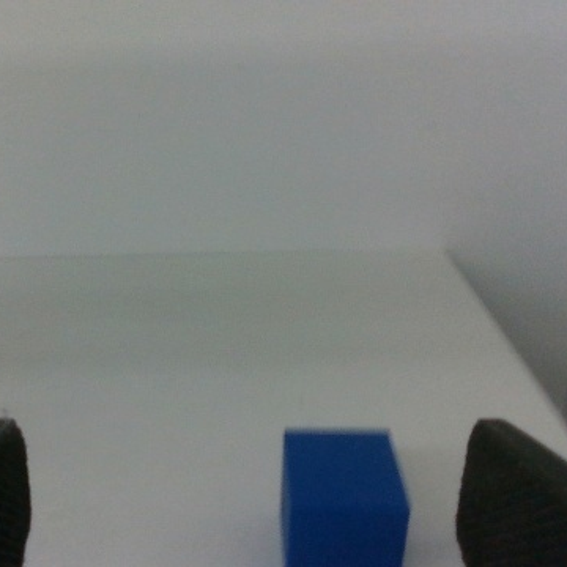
The left/right displacement of the blue cube relative to the tool tip is fifty-two millimetres to the right.
In the gripper's camera frame, the direction toward the blue cube is down.
